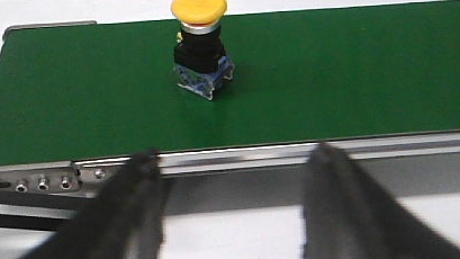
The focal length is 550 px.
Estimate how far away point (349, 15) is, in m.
0.48
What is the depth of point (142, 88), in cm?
41.9
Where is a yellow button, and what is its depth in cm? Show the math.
Position in the image: (199, 5)
Opposite edges: (171, 6), (226, 6)
Apparent size = 226 − 171 = 55 px
Physical size ≈ 3.8 cm
Depth = focal length × physical size ÷ apparent size = 550 × 3.8 ÷ 55 = 38.0 cm
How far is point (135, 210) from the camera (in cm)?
9.7
